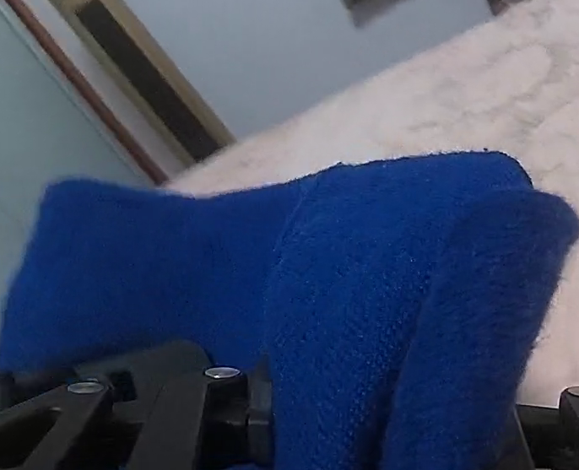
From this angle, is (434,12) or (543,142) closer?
(543,142)

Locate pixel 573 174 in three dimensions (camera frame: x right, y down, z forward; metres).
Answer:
(0.155, -0.032, 0.319)

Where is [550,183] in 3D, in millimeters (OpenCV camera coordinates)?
(144, -27, 326)

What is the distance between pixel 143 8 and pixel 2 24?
40.4 cm

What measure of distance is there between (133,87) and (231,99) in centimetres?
31.8

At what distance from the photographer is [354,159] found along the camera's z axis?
0.541 metres

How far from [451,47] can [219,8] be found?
3.259 feet

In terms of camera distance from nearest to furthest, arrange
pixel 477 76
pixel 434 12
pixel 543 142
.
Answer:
pixel 543 142 < pixel 477 76 < pixel 434 12

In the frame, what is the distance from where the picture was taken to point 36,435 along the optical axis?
0.081m

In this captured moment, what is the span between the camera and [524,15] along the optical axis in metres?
0.550

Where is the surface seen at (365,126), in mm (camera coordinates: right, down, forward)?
(71, -103, 586)

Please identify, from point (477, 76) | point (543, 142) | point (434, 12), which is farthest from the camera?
point (434, 12)

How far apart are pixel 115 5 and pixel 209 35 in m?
0.289

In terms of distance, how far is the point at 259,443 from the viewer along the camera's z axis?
9.2cm

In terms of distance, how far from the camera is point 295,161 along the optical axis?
25.24 inches

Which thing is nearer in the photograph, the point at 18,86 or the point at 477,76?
the point at 477,76

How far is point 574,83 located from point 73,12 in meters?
1.185

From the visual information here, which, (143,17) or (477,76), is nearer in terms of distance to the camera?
(477,76)

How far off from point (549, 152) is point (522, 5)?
30.4cm

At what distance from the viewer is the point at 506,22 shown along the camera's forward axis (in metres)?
0.570

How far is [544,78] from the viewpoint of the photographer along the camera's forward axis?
0.423 meters

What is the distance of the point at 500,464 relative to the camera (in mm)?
71

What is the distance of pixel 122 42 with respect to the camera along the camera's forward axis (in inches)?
51.67
